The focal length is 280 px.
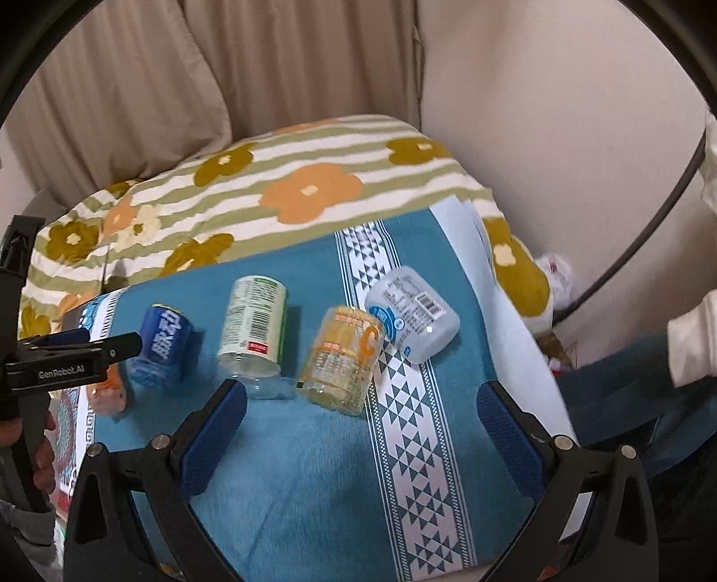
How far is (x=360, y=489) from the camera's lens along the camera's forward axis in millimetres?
200

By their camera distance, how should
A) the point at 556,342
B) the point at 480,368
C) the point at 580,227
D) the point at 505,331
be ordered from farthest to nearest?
the point at 556,342 > the point at 580,227 > the point at 480,368 > the point at 505,331

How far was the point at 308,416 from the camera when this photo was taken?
0.785 feet

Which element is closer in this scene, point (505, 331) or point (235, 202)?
point (505, 331)

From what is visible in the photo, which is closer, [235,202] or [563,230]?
[563,230]

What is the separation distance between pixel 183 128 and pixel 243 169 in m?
0.549

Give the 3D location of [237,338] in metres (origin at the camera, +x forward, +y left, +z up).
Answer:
(0.218, 0.104, -0.028)

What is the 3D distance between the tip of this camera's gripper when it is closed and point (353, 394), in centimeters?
8.1

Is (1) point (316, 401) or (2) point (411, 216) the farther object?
(2) point (411, 216)

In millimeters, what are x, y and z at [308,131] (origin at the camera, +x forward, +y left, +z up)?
(936, 206, 702)

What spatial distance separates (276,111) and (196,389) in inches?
51.85

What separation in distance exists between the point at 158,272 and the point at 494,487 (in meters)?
0.859

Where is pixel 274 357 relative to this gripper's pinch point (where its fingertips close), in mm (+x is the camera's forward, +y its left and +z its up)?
(98, 75, -9)

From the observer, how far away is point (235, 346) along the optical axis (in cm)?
21.4

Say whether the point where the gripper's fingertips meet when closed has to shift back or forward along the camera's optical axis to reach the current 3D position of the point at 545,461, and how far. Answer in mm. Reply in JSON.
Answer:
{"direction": "back", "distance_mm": 73}

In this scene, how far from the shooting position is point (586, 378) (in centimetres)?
31.6

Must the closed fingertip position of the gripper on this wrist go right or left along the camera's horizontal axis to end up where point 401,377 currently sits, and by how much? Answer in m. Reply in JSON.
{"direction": "right", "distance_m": 0.039}

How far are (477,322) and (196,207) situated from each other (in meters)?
0.899

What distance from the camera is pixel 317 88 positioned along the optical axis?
1.000 meters

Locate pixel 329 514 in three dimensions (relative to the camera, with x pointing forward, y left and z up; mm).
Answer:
(188, 26, -182)

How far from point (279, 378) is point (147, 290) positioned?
293 mm

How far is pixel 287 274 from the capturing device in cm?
33.2

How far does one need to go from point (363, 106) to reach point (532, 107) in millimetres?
909

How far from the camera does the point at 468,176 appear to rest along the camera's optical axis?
2.222 ft

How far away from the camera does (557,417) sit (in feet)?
0.523

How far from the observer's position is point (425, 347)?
0.741ft

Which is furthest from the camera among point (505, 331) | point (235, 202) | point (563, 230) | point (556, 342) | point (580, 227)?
point (235, 202)
